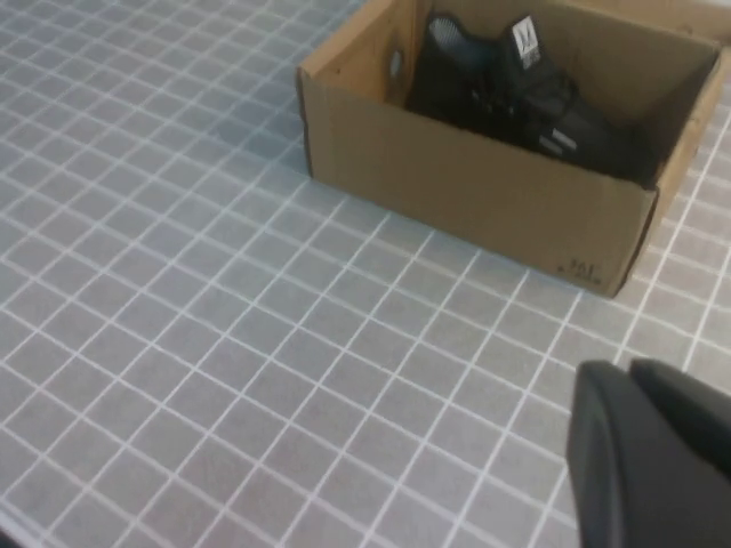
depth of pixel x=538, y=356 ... 0.57 m
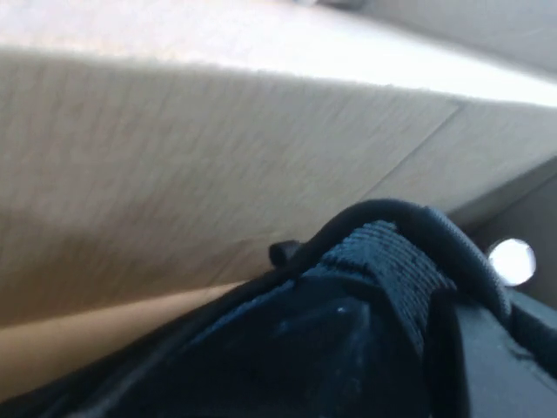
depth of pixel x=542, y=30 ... 0.28 m
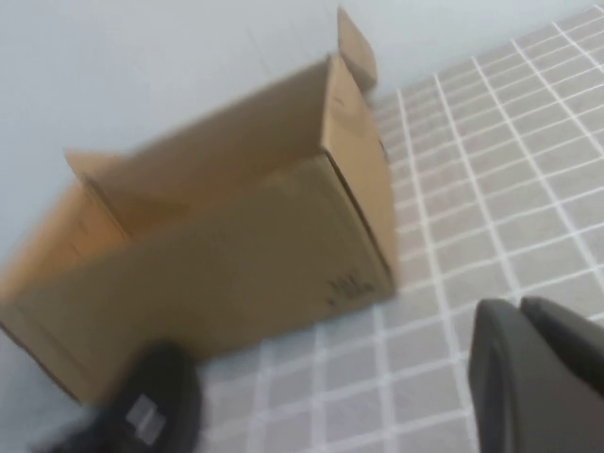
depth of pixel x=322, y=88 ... 0.56 m
